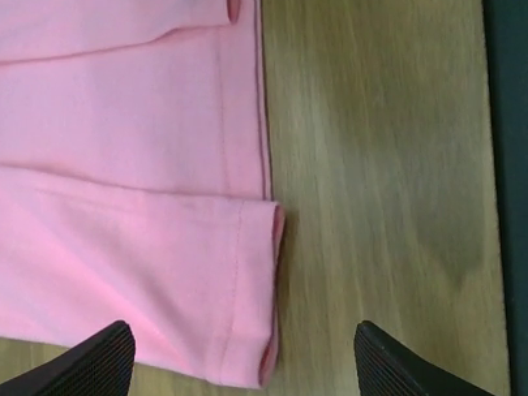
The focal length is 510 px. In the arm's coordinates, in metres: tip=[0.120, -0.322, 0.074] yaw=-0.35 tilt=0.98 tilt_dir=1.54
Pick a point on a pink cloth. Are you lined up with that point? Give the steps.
Pink cloth: at (41, 196)
Where the gripper would land if lowered straight down: (312, 312)
Error right in the image ≈ -0.145 m
Error up in the image ≈ 0.057 m
Image right, in the arm's axes = (cos(yaw), sin(yaw)) = (cos(-0.35), sin(-0.35)) = (0.939, -0.343)
Image up, in the arm's axes = (-sin(yaw), cos(yaw)) = (0.343, 0.939)
Move = error right × image right + error up × image up = -0.145 × (0.939, -0.343) + 0.057 × (0.343, 0.939) = (-0.117, 0.103) m
New position = tip + move = (0.120, -0.322) + (-0.117, 0.103) = (0.003, -0.219) m
Length of the move = √((-0.117)² + 0.103²) = 0.156 m
Lined up (within 0.02 m)? 0.156 ≥ 0.02, so no
